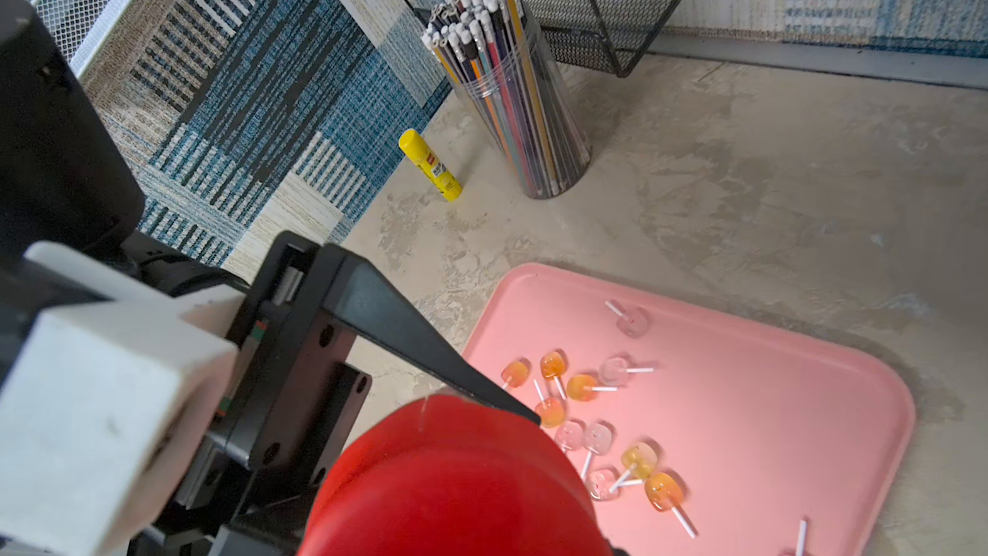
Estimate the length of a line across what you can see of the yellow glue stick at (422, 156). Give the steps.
Physical size: about 9.9 cm
Edges: (403, 133), (455, 198)
Size in the image = sqrt((455 - 403)^2 + (198 - 133)^2) = 83 px
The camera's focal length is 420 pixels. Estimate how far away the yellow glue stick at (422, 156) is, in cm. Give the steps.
Distance = focal length * physical size / size in the image = 420 * 9.9 / 83 = 50.1 cm
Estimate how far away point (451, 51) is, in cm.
33.6
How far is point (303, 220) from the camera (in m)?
0.703
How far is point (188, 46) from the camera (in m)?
0.522
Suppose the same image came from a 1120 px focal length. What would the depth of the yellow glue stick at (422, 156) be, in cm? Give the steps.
Distance = focal length * physical size / size in the image = 1120 * 9.9 / 83 = 133.6 cm
